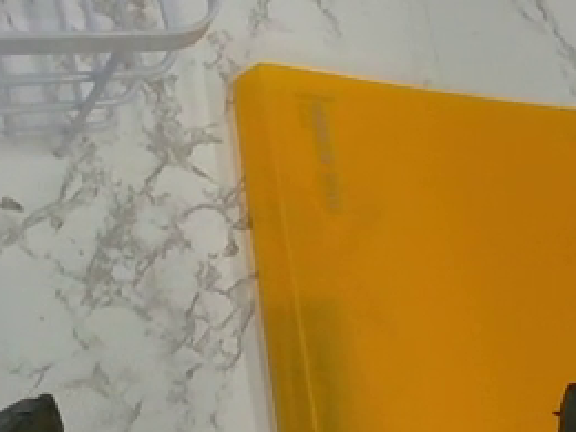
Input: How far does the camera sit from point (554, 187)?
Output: 17.9 inches
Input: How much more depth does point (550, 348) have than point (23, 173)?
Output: 2.3 inches
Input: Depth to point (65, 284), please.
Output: 13.6 inches
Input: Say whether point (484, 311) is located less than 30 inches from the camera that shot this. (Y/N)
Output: Y
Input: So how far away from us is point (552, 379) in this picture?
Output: 16.1 inches
